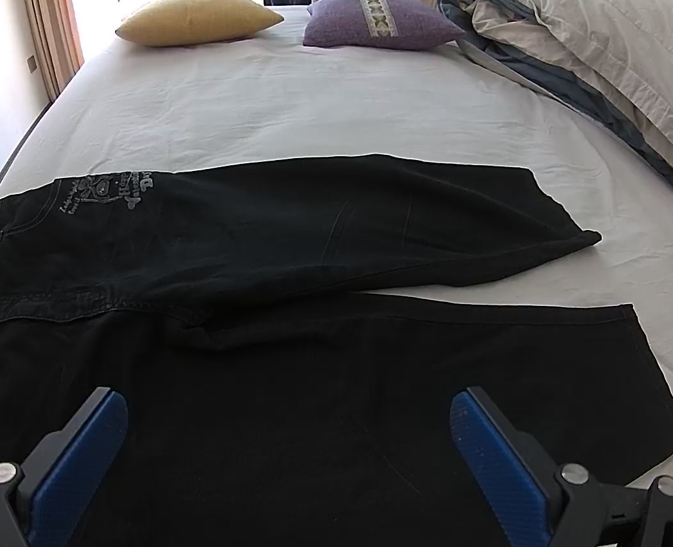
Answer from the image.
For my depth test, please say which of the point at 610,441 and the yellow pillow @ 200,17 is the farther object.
yellow pillow @ 200,17
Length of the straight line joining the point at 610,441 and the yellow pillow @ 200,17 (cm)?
116.0
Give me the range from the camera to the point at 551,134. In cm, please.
73.1
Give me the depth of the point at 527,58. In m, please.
0.965
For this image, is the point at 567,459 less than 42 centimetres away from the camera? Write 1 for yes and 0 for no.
1
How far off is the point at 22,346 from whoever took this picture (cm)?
25.6
